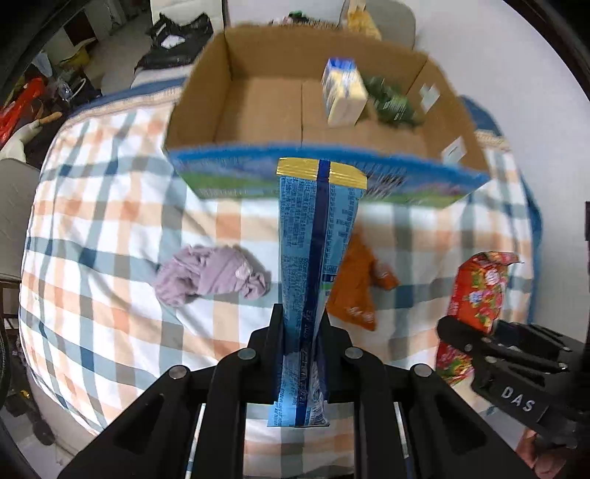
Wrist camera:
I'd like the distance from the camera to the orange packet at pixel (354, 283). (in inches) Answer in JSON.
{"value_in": 8.9}
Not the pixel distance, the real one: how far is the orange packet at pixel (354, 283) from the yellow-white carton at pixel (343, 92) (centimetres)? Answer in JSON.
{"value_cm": 22.0}
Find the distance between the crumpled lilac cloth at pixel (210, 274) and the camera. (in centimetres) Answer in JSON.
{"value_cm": 21.4}
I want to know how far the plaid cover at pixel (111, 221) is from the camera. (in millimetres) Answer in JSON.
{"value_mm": 218}
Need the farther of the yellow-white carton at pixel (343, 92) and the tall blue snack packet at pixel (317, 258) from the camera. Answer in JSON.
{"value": "yellow-white carton"}
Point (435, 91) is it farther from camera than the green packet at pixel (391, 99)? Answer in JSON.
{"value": false}
